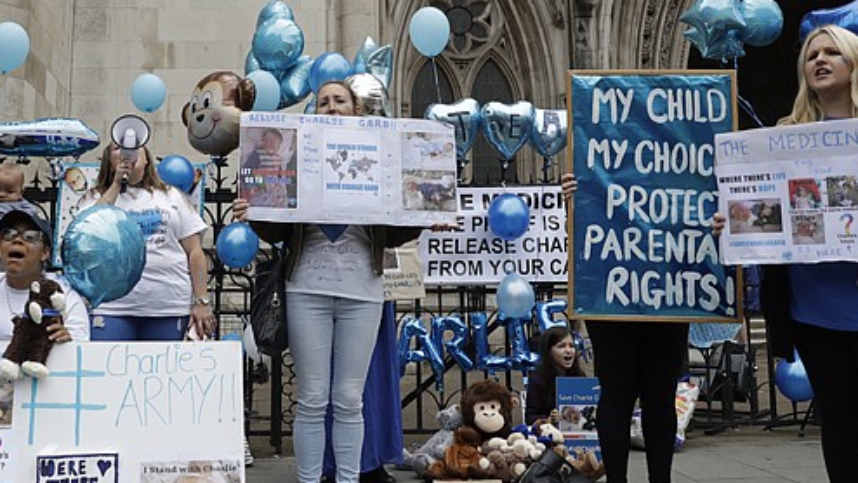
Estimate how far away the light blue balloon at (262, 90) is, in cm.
635.5
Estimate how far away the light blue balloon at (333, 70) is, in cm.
604.3
